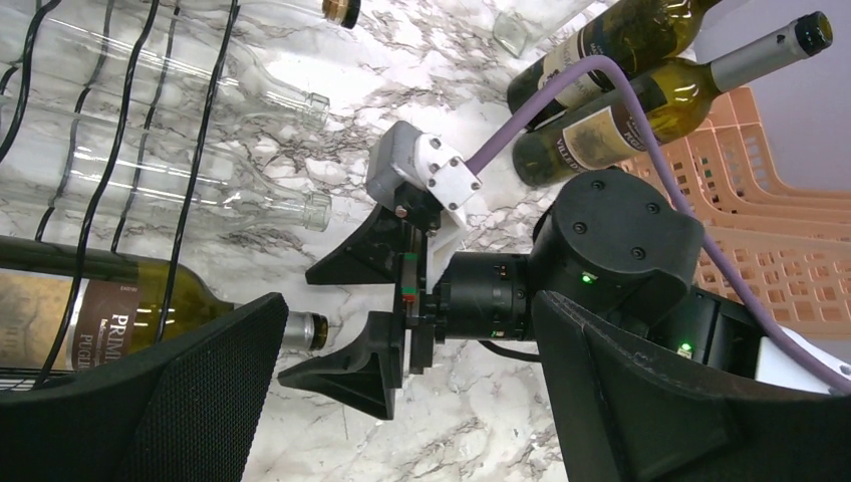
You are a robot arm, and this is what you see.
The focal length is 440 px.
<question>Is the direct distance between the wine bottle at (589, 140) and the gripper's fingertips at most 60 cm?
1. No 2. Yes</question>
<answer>2. Yes</answer>
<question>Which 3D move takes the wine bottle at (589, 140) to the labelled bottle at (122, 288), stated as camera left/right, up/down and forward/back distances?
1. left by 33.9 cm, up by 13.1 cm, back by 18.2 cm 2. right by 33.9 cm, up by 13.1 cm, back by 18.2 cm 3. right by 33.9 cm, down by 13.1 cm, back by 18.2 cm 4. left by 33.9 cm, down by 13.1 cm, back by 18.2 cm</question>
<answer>4. left by 33.9 cm, down by 13.1 cm, back by 18.2 cm</answer>
